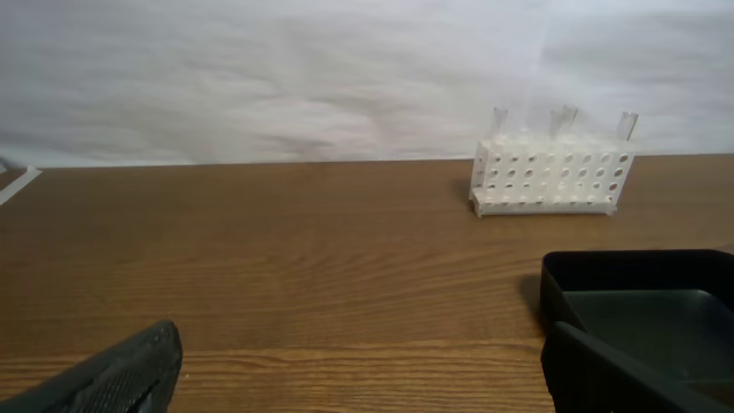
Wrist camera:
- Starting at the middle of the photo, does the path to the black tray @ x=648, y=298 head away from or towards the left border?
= away from
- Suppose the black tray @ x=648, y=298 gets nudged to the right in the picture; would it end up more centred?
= no
